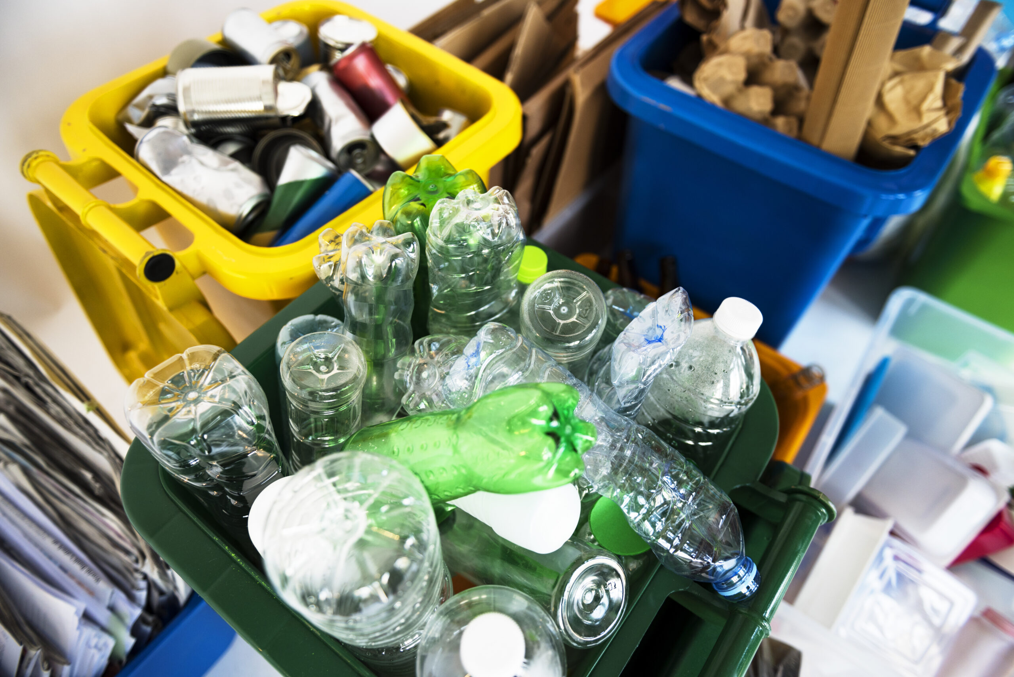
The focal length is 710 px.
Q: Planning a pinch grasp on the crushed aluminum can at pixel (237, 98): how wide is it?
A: 7.1 centimeters
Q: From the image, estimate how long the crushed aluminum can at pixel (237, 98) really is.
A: 14.6 centimeters
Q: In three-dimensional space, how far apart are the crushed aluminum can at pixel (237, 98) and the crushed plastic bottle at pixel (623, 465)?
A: 56.8 centimeters
